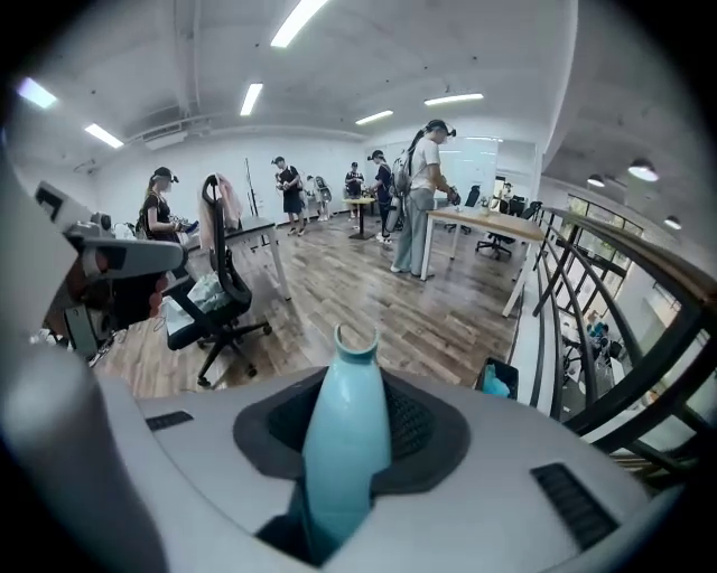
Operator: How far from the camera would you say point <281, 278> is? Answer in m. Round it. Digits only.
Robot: 1.54
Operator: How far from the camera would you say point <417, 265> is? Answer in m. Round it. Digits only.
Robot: 1.82
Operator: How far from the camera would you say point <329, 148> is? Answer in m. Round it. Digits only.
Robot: 4.58
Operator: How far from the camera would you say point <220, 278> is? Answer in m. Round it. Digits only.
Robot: 0.77
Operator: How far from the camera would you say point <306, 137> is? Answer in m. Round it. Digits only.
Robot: 4.01
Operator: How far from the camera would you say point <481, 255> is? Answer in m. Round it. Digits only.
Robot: 2.38
